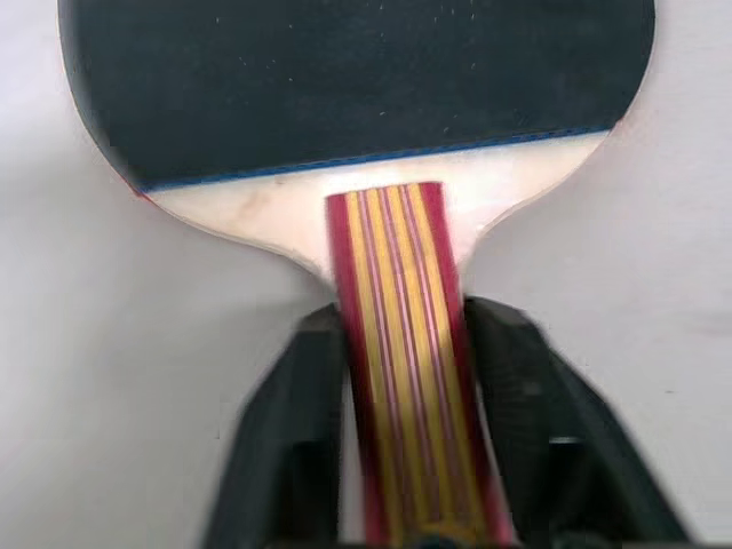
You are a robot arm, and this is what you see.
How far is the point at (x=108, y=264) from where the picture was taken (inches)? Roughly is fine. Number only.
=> 5
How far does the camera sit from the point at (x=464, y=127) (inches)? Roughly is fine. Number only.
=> 4
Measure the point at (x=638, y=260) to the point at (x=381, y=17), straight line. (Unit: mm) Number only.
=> 91
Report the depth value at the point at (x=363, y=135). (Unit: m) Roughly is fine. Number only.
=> 0.11
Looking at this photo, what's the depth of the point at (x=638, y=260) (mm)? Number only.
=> 117
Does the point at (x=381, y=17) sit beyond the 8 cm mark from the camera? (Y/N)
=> Y
